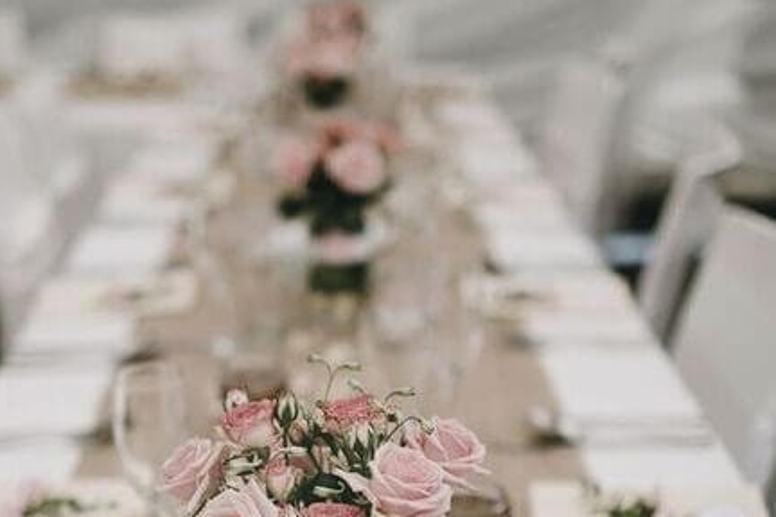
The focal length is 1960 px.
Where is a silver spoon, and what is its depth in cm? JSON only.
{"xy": [615, 429], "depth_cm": 172.3}
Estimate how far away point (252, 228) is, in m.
2.147
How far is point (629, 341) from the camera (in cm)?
198.6
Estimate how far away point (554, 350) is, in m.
1.956
